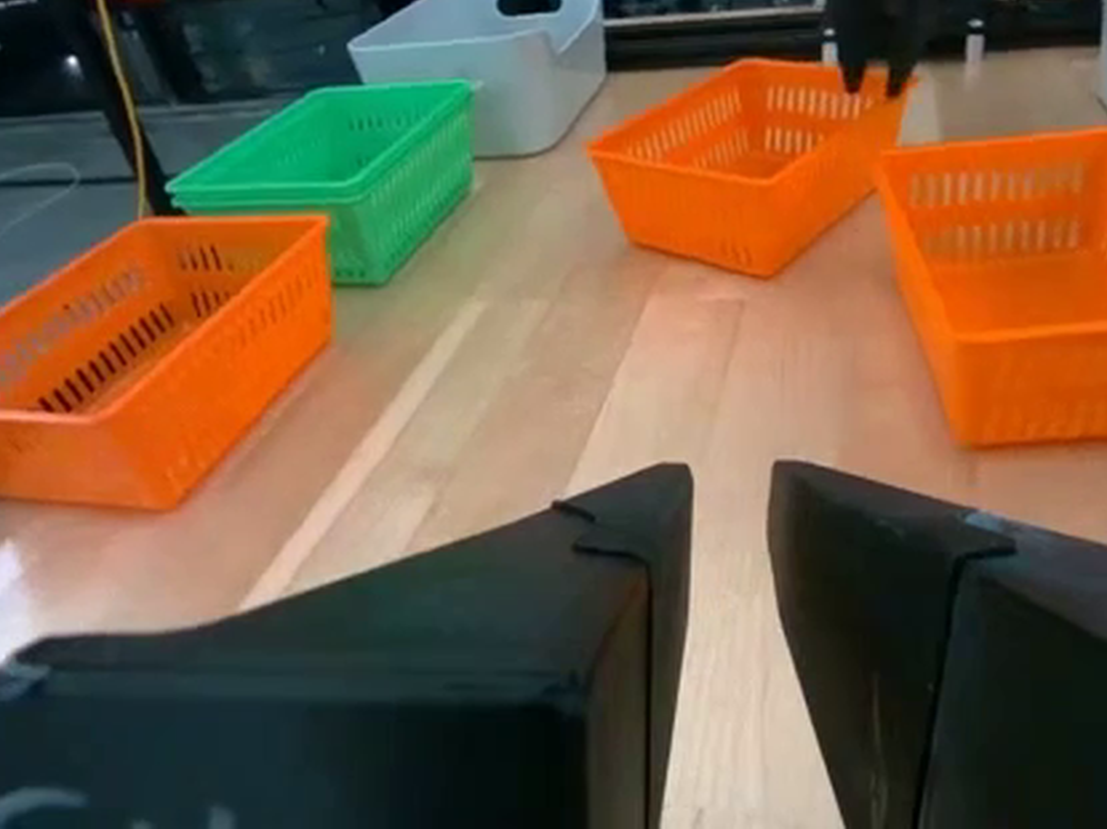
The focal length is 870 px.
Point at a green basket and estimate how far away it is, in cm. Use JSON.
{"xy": [345, 139], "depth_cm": 56.7}
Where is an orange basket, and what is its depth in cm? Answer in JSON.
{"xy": [54, 430], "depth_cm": 31.1}
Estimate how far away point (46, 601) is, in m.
0.310
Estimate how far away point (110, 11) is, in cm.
216.6
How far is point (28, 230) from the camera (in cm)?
286.5
